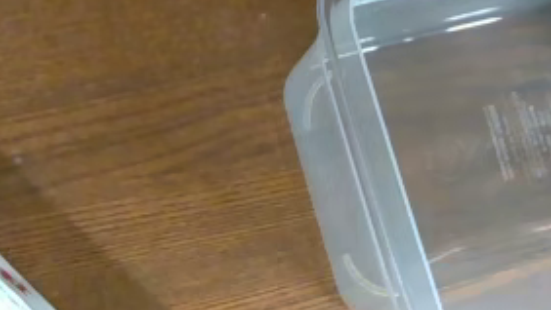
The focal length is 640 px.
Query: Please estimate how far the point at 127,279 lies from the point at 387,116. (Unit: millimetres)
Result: 130 millimetres
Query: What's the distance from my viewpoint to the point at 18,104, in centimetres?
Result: 24.7 centimetres
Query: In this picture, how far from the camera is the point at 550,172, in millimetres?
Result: 298 millimetres
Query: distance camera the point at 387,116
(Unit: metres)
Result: 0.282 metres
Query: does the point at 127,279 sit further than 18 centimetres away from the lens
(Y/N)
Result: Y
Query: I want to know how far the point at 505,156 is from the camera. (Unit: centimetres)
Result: 29.3 centimetres
